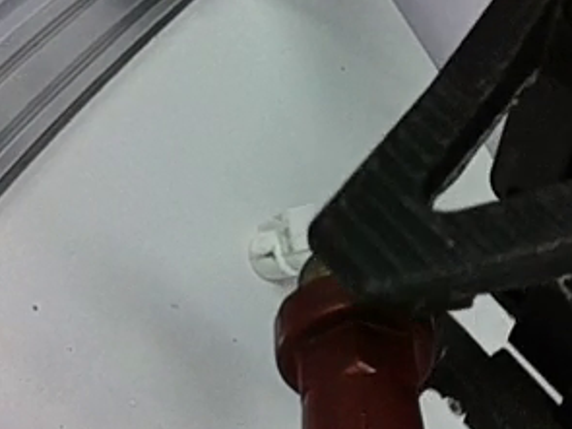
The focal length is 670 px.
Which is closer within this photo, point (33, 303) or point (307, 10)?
point (33, 303)

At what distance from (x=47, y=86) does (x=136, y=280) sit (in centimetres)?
13.8

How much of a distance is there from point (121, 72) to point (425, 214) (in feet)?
1.304

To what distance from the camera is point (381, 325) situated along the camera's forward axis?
106mm

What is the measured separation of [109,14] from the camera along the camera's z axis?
0.442 metres

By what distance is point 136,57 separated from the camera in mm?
467

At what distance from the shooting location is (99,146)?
17.10 inches

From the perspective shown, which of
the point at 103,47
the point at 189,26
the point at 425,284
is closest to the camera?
the point at 425,284

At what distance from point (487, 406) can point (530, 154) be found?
3.13 inches

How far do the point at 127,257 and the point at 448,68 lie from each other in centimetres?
35.5

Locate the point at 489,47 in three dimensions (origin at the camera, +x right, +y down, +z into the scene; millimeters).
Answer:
(34, -29, 108)

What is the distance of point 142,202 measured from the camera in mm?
449

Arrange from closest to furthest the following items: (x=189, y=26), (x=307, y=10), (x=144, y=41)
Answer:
(x=144, y=41), (x=189, y=26), (x=307, y=10)

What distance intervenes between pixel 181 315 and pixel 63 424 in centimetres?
11.4

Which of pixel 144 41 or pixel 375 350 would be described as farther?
pixel 144 41

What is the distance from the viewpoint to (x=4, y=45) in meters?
0.384

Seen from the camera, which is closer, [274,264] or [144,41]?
[144,41]

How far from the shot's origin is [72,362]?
39.3 cm

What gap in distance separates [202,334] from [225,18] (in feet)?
0.828

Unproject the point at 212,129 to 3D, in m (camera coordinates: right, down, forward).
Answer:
(-0.056, -0.064, 0.503)

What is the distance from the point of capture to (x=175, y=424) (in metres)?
0.434

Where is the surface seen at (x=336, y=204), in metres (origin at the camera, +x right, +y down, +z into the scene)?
(0.008, -0.001, 0.101)

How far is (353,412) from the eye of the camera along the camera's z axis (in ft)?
0.305
